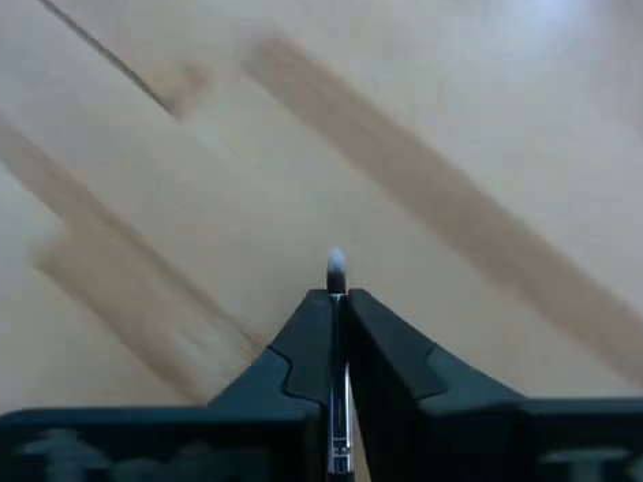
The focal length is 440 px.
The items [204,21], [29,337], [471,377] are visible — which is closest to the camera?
[471,377]

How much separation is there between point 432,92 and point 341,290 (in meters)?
0.07

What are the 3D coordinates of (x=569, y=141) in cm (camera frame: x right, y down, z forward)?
(7.6, -3.1, 13.9)

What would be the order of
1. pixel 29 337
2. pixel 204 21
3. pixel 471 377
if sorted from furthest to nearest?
pixel 204 21
pixel 29 337
pixel 471 377

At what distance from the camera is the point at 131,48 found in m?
0.14

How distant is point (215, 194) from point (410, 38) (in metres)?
0.08

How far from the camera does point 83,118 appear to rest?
0.13 metres

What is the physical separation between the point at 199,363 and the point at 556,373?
0.319ft

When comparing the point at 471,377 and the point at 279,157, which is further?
the point at 279,157

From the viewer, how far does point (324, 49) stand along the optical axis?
14.2 centimetres

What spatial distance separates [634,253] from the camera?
0.13 metres

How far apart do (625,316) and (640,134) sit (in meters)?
0.06

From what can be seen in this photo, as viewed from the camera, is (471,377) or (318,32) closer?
(471,377)

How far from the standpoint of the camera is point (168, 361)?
0.12 metres

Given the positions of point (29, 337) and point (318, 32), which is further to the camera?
point (318, 32)

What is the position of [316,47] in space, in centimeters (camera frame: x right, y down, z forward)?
(-0.2, -6.3, 14.2)

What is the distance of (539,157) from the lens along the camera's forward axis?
0.449 feet

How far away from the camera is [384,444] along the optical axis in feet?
0.25

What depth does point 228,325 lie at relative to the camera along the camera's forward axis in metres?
0.12

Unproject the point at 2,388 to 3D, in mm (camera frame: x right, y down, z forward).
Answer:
(-87, 40, 116)

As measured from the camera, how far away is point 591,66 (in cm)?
14.5

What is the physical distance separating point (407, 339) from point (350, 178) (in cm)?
6.6
